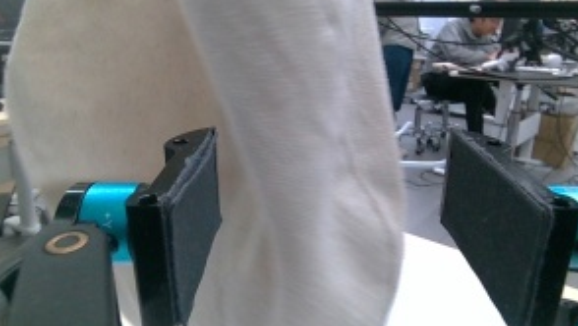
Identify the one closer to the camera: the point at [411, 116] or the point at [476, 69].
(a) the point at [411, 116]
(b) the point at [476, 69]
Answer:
b
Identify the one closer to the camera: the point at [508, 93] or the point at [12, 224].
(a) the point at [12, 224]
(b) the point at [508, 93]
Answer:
a
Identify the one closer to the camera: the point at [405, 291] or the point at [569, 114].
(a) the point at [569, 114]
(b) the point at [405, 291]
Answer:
b
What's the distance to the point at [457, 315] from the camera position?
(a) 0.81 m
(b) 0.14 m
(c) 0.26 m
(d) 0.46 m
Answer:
d
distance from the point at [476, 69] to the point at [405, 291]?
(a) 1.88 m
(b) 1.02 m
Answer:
a
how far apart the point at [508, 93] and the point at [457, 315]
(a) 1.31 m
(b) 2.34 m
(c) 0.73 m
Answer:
b
